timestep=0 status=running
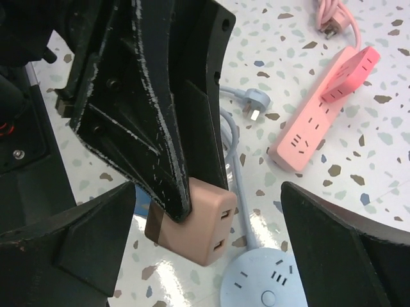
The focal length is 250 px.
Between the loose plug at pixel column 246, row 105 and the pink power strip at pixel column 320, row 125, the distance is 9.9 centimetres.
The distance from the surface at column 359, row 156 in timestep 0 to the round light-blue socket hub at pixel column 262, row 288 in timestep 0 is 21.4 centimetres.
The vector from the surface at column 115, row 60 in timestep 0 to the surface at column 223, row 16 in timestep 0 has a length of 7.1 centimetres.
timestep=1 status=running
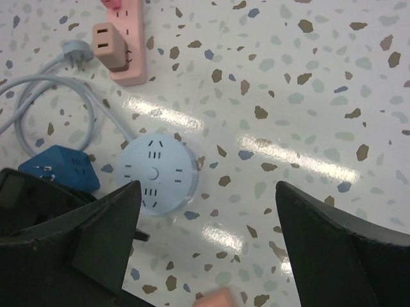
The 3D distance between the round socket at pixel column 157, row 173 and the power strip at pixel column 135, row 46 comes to 17.0 centimetres.
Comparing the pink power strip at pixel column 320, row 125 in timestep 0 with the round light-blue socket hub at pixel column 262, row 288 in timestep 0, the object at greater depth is the pink power strip.
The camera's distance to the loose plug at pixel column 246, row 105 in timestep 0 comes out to 34.7 centimetres.
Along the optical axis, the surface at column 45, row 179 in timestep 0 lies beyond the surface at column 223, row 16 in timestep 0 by 18.9 centimetres.
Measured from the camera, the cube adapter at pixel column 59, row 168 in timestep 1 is 29.6 centimetres away.
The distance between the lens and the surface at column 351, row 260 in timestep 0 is 7.4 centimetres.
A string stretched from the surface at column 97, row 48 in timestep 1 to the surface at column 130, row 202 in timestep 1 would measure 23.3 centimetres.
